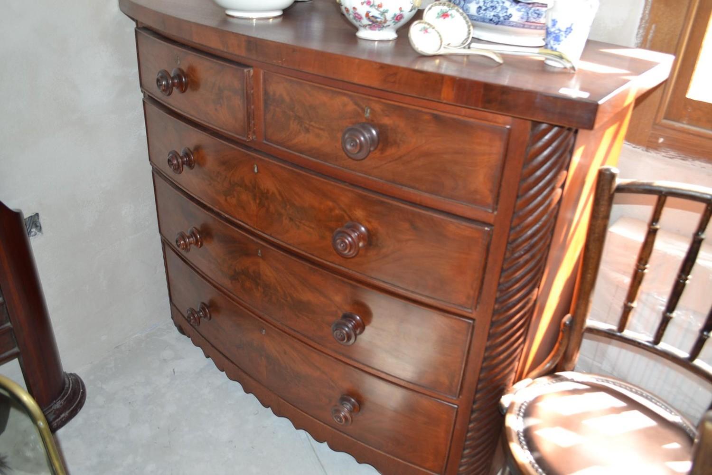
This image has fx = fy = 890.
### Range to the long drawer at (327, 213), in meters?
1.807 meters

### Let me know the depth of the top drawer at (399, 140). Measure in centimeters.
163.9 centimeters

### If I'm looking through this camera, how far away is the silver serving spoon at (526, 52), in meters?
1.686 meters

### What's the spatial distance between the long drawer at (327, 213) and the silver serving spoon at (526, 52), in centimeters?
50.3 centimeters

